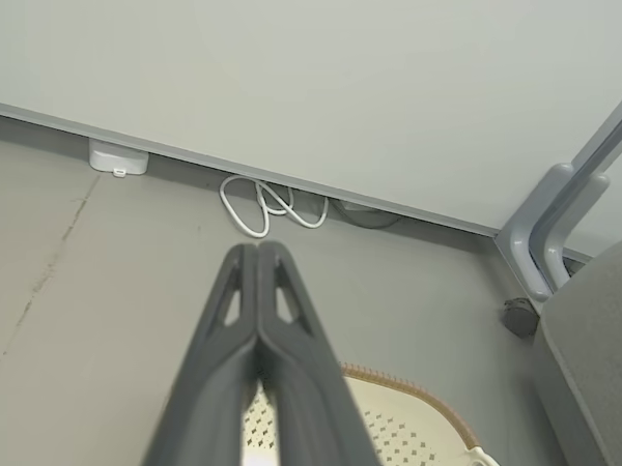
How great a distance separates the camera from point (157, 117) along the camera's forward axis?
761 millimetres

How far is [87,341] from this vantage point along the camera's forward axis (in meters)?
0.585

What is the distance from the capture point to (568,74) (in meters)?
0.772

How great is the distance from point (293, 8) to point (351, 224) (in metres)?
0.417

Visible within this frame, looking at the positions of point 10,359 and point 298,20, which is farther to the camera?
point 298,20

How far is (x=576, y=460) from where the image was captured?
633mm

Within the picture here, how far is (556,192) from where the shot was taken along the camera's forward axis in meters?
0.916

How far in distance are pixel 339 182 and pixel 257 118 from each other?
0.186 m

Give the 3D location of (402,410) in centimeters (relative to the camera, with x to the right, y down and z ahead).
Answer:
(9.2, 17.8, 51.9)

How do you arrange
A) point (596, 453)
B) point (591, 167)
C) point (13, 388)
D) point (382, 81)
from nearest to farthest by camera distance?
point (13, 388) < point (596, 453) < point (382, 81) < point (591, 167)

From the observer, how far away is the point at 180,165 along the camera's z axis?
2.950ft

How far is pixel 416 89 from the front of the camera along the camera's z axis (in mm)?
768

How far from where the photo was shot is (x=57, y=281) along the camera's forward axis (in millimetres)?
629

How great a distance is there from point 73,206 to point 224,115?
26.7 cm

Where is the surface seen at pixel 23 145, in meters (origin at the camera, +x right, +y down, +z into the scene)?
(-0.468, -0.143, 0.785)

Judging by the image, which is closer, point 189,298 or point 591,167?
point 189,298

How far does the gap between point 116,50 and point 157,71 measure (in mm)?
62

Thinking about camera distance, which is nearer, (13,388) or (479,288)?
(13,388)

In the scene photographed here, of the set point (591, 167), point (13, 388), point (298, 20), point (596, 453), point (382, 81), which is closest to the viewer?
point (13, 388)

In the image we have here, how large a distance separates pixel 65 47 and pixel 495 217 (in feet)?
2.538

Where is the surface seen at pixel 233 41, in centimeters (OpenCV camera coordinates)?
(-10.7, -26.9, 69.5)

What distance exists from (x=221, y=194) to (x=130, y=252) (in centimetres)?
21.8

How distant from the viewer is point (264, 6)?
2.185 feet
